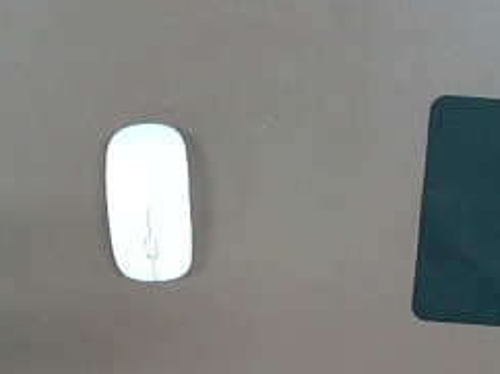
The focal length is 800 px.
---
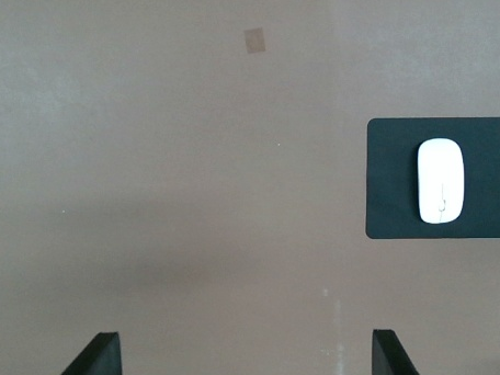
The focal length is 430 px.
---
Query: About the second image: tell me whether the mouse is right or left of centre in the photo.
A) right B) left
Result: A) right
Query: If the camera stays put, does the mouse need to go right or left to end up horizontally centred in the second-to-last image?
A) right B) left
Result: A) right
